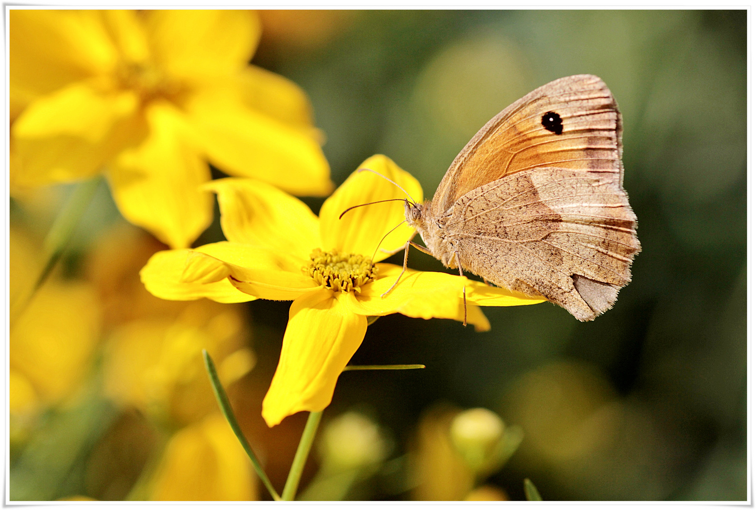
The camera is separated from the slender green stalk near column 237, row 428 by 3.4in.
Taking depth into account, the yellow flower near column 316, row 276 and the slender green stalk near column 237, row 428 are 0.7in apart.
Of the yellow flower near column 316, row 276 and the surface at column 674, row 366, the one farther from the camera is the surface at column 674, row 366.
